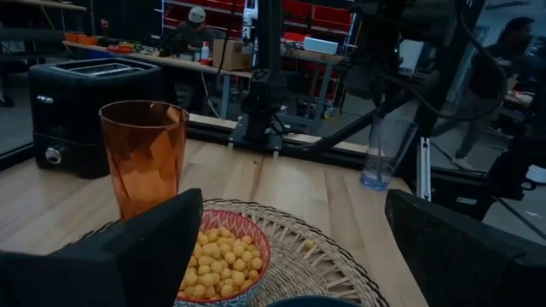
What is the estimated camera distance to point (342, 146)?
0.72 meters

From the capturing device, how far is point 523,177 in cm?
63.6

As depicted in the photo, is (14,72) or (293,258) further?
(14,72)

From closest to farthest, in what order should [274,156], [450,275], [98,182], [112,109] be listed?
[450,275] < [112,109] < [98,182] < [274,156]

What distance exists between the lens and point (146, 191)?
304 millimetres

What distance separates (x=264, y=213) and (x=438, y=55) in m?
0.46

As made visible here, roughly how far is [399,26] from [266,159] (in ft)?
1.18

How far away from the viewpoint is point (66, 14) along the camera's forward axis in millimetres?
3202

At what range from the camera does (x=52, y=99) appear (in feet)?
1.31

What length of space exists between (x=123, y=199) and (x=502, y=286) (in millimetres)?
336

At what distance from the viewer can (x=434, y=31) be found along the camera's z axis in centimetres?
38.8

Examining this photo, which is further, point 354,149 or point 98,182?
point 354,149

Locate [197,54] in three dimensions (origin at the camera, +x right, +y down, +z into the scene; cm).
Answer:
(-76.7, -101.0, 273.0)

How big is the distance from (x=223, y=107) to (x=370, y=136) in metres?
2.59

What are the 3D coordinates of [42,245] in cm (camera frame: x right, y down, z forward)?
(-26.6, 10.2, 31.2)

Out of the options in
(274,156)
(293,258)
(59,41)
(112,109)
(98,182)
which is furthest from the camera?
(59,41)

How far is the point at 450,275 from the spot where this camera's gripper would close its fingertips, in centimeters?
5.3

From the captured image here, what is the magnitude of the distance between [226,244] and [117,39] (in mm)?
3357

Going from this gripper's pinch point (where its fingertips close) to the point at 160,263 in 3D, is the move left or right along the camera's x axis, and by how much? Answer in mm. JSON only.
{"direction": "left", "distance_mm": 41}

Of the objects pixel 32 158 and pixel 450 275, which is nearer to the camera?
pixel 450 275

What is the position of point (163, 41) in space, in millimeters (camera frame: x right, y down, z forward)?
(-1162, -1194, 2860)

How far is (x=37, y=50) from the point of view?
2.99 metres

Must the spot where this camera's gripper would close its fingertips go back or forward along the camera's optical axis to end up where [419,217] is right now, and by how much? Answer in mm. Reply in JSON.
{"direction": "back", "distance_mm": 23}

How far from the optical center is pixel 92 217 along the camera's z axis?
367 millimetres

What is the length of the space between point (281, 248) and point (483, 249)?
32.5 cm

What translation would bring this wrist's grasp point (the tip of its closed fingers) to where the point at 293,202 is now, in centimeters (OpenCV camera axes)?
(2.2, 6.2, 37.3)

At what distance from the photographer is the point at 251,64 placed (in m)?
2.58
